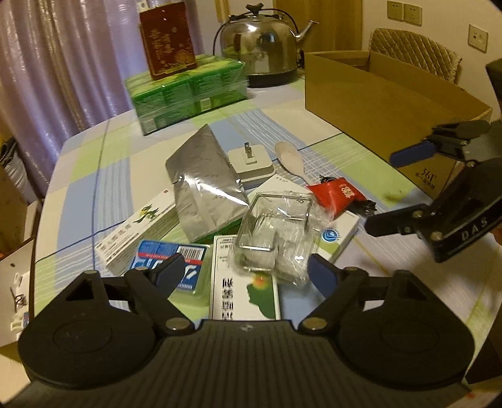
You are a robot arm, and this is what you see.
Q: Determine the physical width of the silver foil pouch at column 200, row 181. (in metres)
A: About 0.078 metres, judging by the image.
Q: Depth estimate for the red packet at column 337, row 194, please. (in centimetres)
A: I'd say 23.4 centimetres.
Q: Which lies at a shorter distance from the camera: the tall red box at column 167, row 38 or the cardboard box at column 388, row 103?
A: The cardboard box sits closer.
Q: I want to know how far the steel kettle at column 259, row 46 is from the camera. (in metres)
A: Close to 0.531 metres.
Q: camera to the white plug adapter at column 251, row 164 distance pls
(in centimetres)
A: About 31.1 centimetres from the camera.
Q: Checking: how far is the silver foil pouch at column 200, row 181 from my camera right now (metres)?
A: It's 0.264 metres away.
